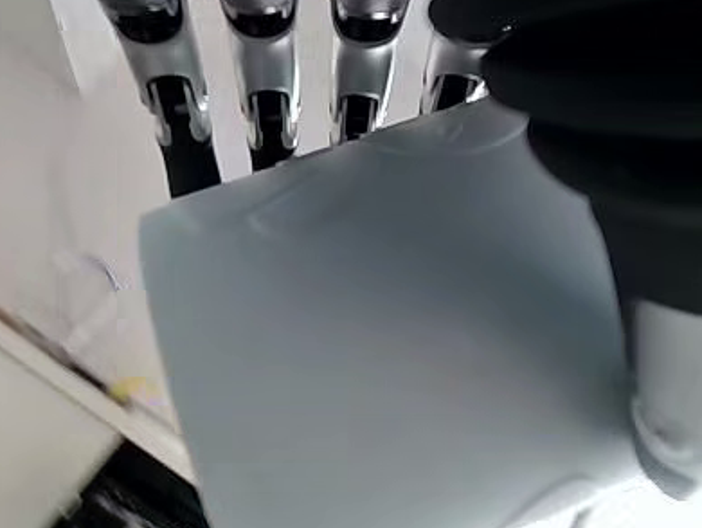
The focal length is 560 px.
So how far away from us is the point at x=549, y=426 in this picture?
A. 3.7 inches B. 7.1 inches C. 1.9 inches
A
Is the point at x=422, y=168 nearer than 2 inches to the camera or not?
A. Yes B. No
B
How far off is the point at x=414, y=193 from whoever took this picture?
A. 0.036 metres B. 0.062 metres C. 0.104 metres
C
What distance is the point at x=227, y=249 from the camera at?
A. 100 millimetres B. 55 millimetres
A
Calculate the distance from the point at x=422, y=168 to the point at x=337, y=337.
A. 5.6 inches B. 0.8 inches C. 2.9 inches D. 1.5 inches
D
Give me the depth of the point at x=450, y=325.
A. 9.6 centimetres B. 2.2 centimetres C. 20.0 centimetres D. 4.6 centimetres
A
